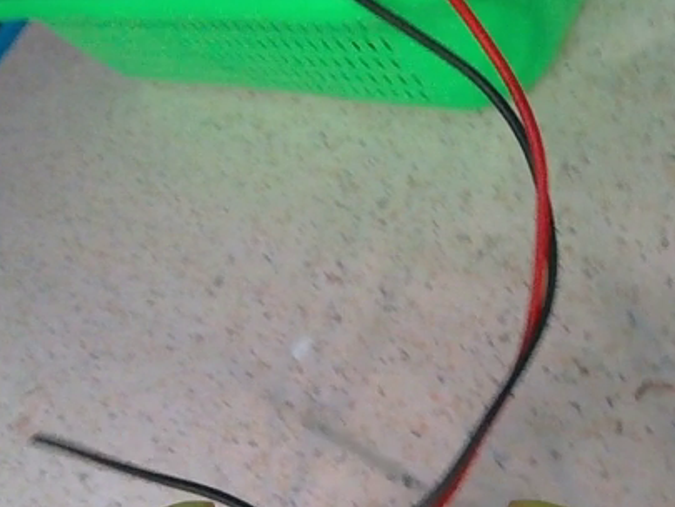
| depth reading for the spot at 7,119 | 20 inches. |
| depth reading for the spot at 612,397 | 8 inches. |
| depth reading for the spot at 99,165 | 16 inches. |
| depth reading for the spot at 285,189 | 12 inches. |
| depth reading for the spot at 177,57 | 13 inches. |
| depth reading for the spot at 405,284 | 10 inches. |
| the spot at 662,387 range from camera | 7 inches. |
